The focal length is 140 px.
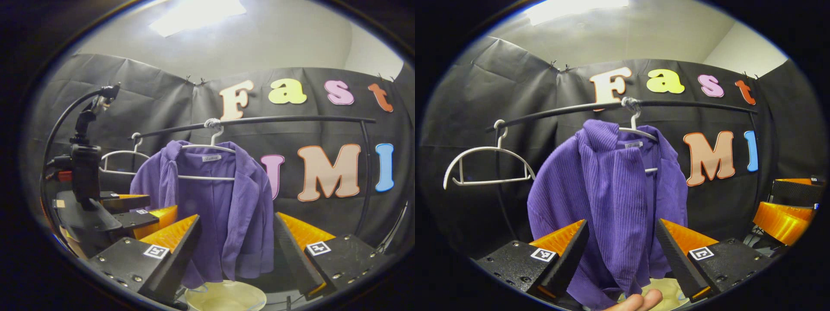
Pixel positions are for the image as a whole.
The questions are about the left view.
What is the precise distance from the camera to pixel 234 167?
38.3 centimetres

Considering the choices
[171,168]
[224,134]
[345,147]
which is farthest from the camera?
[224,134]

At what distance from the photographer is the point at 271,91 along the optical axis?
73.3 cm

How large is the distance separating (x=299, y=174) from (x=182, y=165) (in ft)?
1.753

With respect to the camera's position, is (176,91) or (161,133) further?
(176,91)

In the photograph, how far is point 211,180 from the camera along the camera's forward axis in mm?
370

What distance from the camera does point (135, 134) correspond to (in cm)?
52.2

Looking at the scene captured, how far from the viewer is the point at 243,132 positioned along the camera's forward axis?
0.765m

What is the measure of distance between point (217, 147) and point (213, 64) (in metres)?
1.152

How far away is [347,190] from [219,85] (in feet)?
3.892

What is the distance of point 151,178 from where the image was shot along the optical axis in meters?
0.325

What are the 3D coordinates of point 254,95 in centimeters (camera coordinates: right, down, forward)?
(28.7, -46.1, 79.2)

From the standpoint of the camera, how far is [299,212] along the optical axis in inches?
19.80

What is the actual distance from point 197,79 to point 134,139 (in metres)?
0.967

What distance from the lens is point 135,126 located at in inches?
27.42

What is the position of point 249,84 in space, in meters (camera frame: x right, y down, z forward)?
(0.269, -0.579, 0.819)

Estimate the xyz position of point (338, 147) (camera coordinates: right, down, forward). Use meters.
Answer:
(0.627, -0.054, 0.442)

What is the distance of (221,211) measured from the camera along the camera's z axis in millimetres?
358

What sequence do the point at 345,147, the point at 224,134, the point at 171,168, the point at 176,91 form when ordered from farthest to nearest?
the point at 176,91 > the point at 224,134 > the point at 345,147 > the point at 171,168

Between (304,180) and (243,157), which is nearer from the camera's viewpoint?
(243,157)

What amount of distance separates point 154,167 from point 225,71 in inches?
46.74

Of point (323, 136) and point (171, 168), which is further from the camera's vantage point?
point (323, 136)

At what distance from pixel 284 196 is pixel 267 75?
37.03 inches
